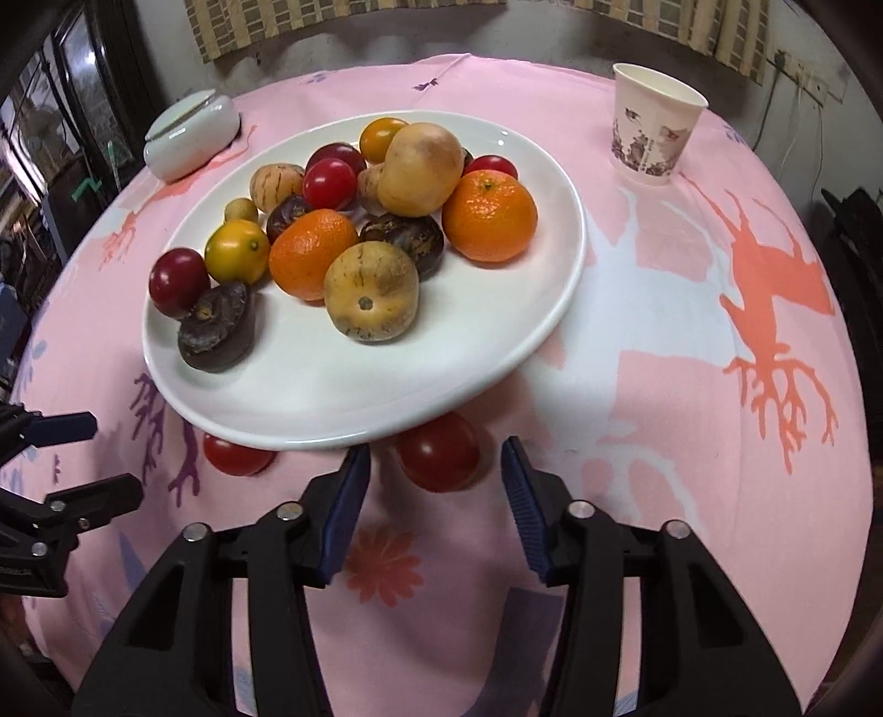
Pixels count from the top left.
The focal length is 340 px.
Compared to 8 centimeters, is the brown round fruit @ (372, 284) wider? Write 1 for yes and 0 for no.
0
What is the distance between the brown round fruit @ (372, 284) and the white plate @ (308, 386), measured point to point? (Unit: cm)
5.5 centimeters.
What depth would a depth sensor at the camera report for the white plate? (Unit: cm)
14.2 centimeters.
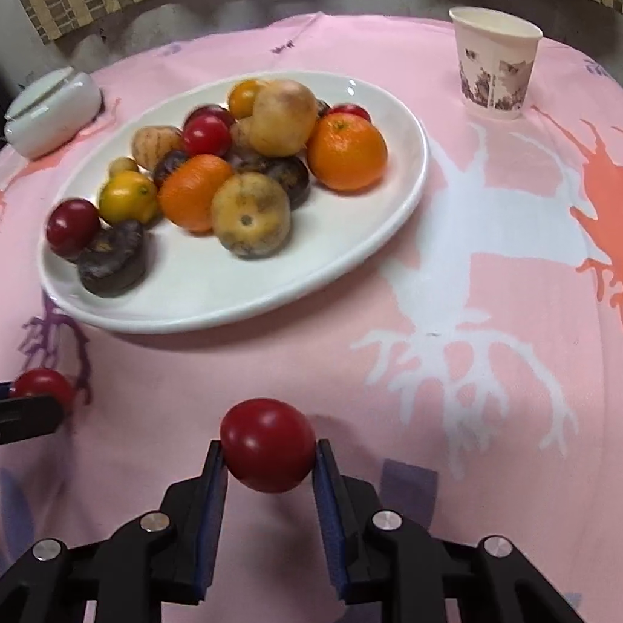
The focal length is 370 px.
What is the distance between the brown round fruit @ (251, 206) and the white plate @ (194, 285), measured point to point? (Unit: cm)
5.3 centimeters.
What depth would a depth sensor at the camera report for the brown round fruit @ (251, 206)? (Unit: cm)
16.2 centimeters.
